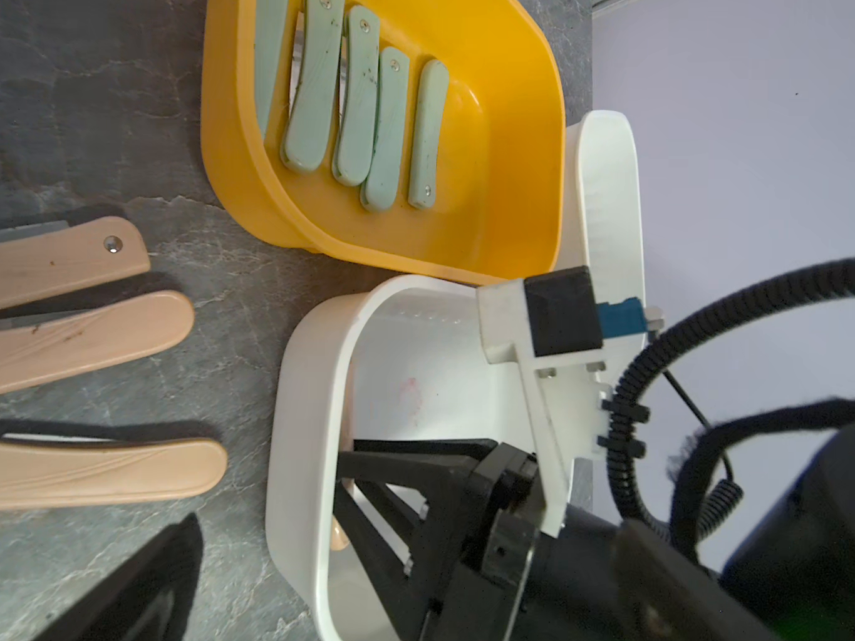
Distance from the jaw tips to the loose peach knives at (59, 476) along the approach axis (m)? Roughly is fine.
0.05
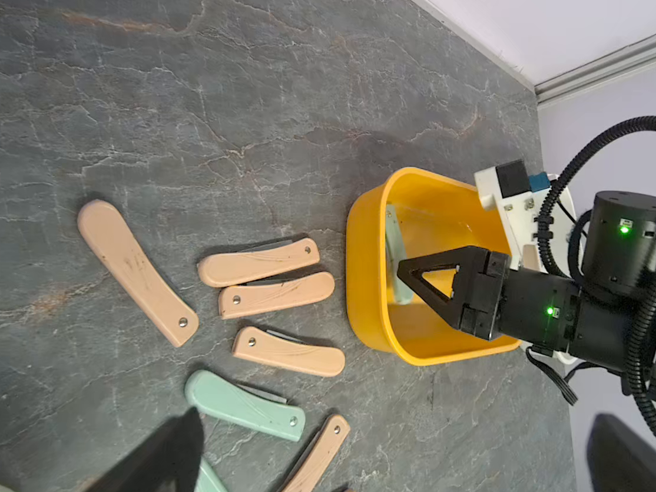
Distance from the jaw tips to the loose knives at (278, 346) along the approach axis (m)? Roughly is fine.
0.17
